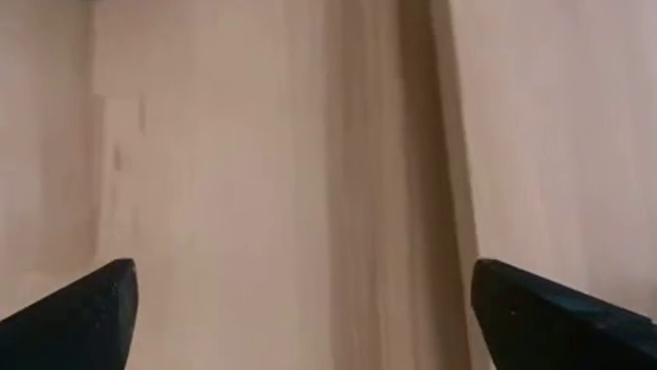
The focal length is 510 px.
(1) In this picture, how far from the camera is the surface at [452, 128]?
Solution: Around 252 millimetres.
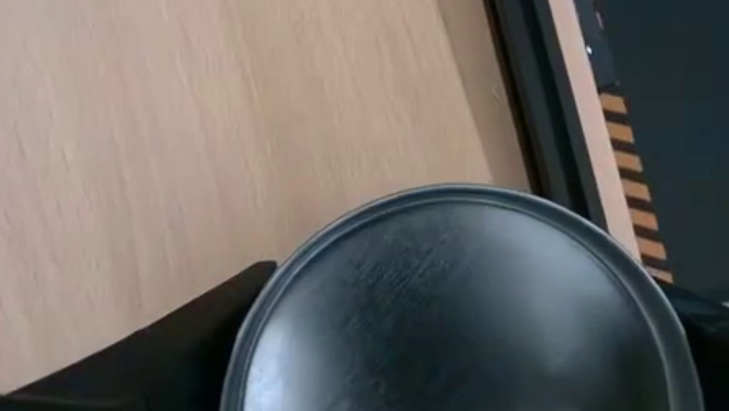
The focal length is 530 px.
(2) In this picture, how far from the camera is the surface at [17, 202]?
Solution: Around 171 millimetres.
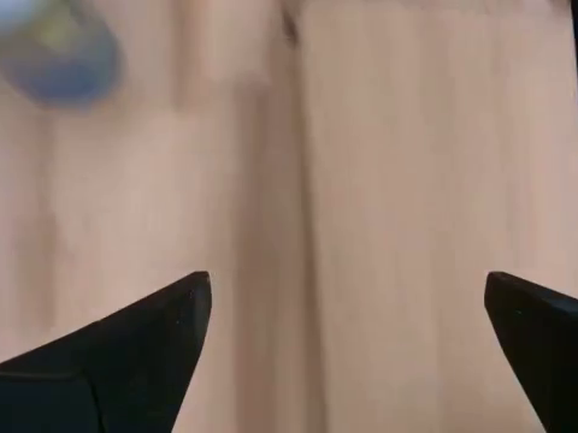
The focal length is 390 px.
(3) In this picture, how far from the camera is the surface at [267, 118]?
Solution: Around 278 millimetres.
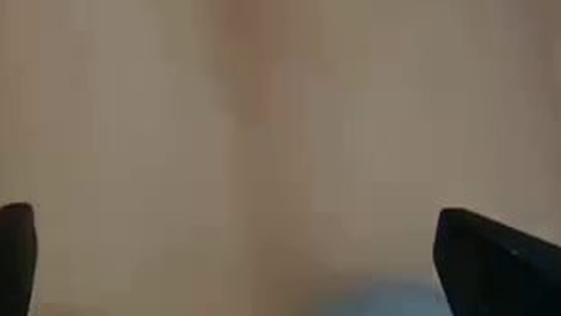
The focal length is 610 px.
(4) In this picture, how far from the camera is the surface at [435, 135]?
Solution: Around 251 millimetres.
